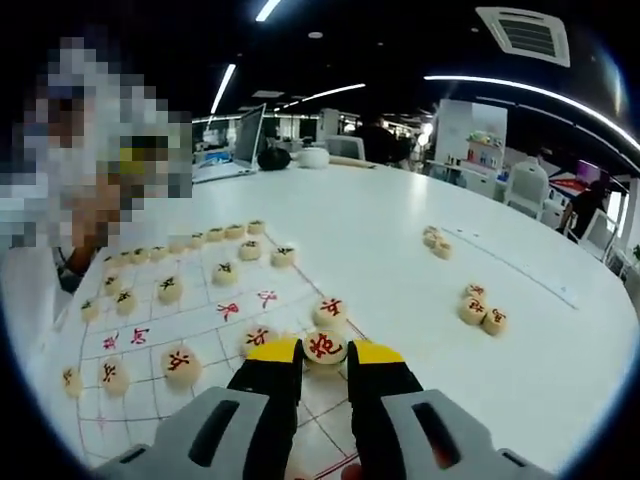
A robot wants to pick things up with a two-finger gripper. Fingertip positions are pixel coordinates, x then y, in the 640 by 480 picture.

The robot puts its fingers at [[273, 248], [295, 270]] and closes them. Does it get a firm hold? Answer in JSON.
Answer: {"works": true}

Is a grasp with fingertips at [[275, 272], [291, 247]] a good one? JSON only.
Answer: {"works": true}

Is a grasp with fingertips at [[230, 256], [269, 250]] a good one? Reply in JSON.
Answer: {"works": true}

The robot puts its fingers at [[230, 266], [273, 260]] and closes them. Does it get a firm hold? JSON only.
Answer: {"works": false, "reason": "misses"}

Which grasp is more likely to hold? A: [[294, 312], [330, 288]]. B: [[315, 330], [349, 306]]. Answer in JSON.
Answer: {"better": "B", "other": "misses"}

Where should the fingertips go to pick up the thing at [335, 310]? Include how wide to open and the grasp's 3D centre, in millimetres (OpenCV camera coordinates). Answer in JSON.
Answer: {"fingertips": [[300, 313], [361, 318]], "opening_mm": 47, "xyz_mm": [5, 58, 157]}

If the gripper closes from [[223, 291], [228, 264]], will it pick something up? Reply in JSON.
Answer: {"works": true}

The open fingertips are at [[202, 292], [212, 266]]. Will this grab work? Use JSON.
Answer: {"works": false, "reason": "slips"}

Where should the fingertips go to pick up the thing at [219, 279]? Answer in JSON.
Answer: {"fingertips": [[204, 281], [248, 270]]}

